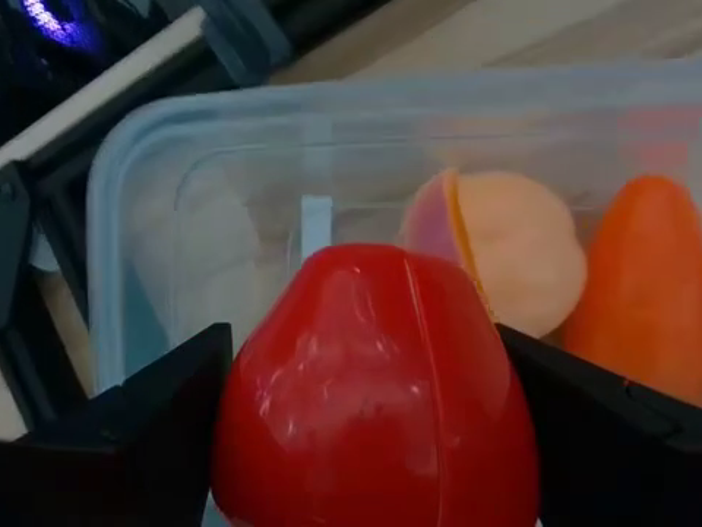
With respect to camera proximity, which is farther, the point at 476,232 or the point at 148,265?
the point at 148,265

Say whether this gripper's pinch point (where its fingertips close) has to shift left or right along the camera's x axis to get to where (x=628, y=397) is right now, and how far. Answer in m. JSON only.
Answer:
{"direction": "right", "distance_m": 0.039}

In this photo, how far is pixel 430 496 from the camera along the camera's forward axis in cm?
6.9

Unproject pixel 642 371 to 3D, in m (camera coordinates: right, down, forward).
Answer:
(0.081, 0.030, 0.137)

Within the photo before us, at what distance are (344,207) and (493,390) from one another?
0.12 m

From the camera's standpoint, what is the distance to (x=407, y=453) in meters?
0.07

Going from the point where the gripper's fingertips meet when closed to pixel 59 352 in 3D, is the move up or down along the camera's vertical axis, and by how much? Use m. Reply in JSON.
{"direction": "down", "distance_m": 0.022}

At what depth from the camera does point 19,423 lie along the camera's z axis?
227mm

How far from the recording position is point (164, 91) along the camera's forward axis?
0.18 meters

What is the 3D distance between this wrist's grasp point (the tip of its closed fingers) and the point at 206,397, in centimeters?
3.9

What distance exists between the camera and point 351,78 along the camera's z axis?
18.1 cm

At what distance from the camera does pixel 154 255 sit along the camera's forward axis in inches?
7.99

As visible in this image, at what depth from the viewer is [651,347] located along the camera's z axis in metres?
0.14

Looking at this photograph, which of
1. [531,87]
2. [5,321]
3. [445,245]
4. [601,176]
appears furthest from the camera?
[5,321]

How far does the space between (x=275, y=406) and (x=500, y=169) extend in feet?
0.43

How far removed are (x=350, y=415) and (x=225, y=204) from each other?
0.14 m

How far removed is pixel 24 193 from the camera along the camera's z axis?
0.613 ft

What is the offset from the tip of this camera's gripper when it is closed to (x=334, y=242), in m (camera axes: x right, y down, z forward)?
(-0.009, -0.028, 0.077)

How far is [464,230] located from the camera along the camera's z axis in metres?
0.13

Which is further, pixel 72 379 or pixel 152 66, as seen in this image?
pixel 72 379

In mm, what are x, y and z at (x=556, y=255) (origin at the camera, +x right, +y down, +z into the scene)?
(56, -2, 134)

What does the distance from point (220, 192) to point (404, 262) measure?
0.13 meters

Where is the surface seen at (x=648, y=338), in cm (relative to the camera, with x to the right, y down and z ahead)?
(8.2, 2.1, 13.7)

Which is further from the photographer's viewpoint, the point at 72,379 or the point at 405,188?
the point at 72,379

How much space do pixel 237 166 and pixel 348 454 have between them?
14.7cm

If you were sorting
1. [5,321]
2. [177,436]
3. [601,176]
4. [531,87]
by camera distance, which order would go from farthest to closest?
[5,321]
[601,176]
[531,87]
[177,436]
